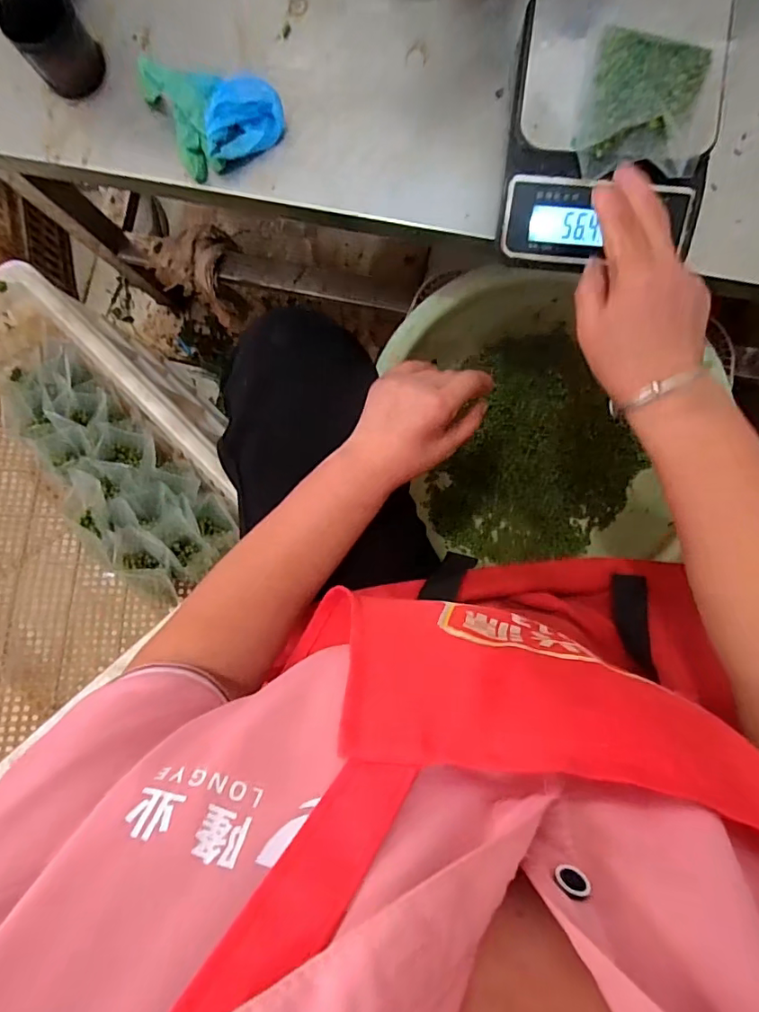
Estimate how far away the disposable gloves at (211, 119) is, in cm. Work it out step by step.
Endpoints: (145, 102), (282, 102)
True size: about 11.9 cm
Apparent size = 282 - 145 = 137 px
Focal length: about 510 px
Distance = focal length * true size / apparent size = 510 * 11.9 / 137 = 44.3 cm
